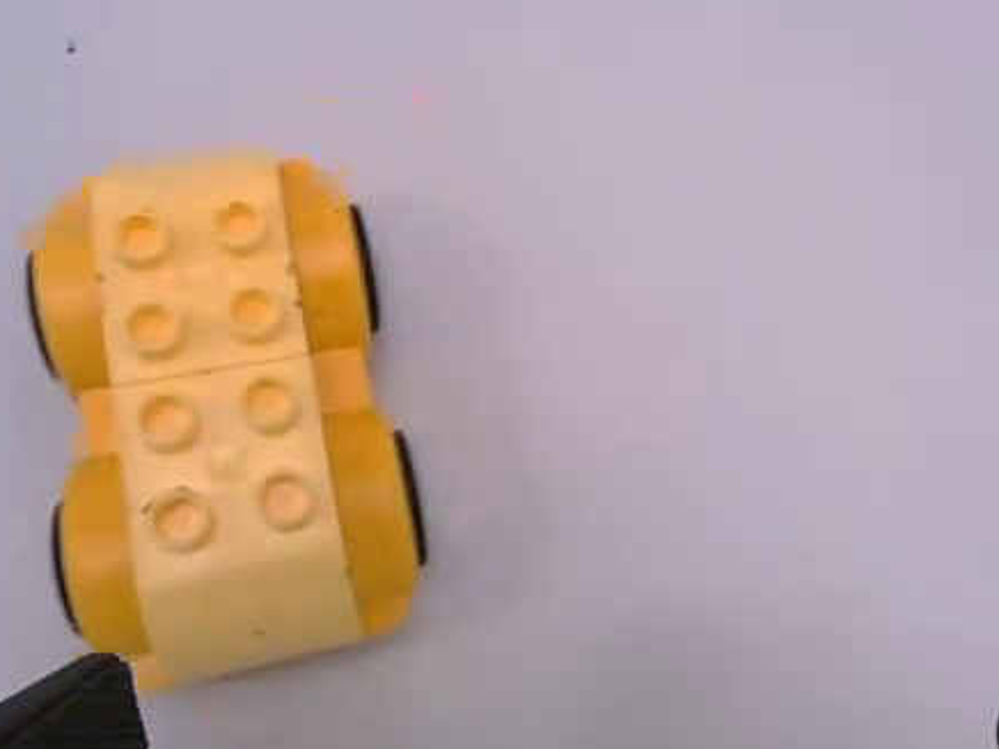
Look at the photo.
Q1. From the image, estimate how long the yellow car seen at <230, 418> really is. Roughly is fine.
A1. 9 cm

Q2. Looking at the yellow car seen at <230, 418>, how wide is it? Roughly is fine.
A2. 5 cm

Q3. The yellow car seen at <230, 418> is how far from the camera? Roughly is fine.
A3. 14 cm

